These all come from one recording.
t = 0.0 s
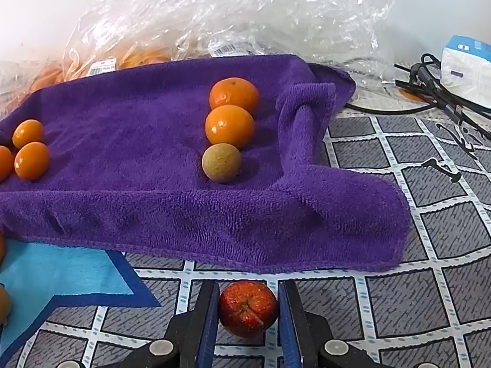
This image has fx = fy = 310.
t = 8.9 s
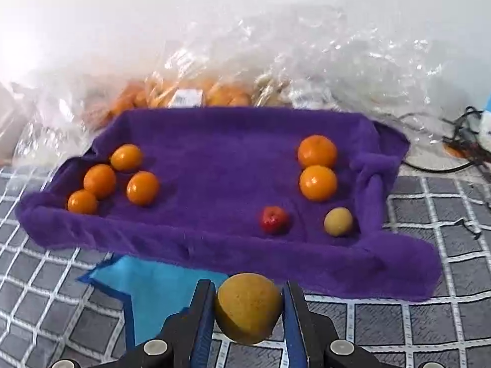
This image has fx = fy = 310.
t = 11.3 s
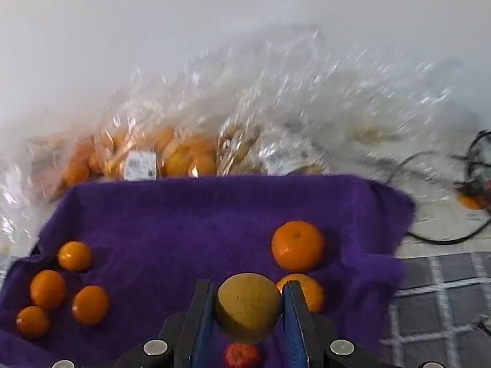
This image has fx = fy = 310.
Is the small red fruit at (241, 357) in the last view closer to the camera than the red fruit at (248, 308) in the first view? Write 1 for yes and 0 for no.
0
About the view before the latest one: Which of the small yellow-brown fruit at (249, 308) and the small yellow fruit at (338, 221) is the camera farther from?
the small yellow fruit
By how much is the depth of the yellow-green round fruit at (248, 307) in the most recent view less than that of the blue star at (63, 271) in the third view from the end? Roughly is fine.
5 centimetres
